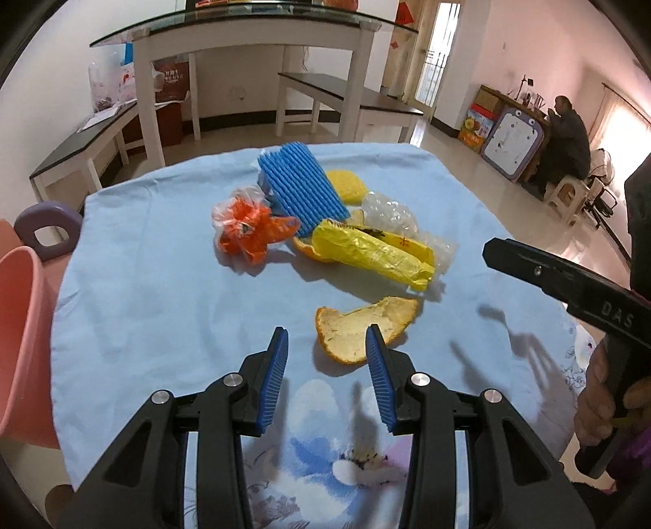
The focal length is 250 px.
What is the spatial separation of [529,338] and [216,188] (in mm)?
359

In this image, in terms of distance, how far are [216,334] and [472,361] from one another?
0.621 ft

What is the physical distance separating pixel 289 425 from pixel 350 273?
0.406 ft

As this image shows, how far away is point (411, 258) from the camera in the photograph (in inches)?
6.61

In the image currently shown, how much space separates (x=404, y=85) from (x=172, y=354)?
3654mm

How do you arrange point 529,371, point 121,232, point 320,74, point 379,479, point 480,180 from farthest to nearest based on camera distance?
1. point 480,180
2. point 320,74
3. point 121,232
4. point 529,371
5. point 379,479

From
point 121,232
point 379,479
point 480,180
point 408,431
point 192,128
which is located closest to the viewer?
point 408,431

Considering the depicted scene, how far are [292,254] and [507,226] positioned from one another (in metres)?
1.62

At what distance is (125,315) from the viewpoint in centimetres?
14.2

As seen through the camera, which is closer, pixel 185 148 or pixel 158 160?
pixel 158 160

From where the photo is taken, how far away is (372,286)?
0.643 feet

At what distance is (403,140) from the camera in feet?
2.97

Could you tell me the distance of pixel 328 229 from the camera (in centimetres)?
17.8

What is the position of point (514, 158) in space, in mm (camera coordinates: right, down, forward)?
(1743, -1023, 1658)

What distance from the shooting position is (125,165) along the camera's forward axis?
1.11m

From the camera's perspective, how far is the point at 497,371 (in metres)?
0.16

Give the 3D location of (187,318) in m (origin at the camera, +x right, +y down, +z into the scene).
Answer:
(-0.097, 0.035, 0.154)

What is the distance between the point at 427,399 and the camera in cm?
6.7

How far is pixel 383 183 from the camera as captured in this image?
0.30 meters

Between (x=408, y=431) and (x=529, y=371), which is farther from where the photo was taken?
(x=529, y=371)

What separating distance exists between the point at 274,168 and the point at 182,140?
1659mm

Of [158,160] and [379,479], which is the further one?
[158,160]

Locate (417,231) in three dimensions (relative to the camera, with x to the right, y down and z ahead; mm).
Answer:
(76, -31, 197)
